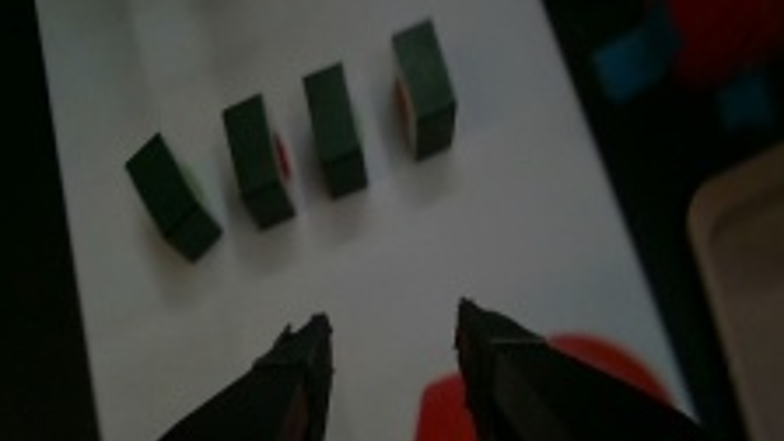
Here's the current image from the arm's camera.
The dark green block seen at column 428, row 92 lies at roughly 24.7 cm from the camera.
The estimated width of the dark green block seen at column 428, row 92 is 2.2 cm.
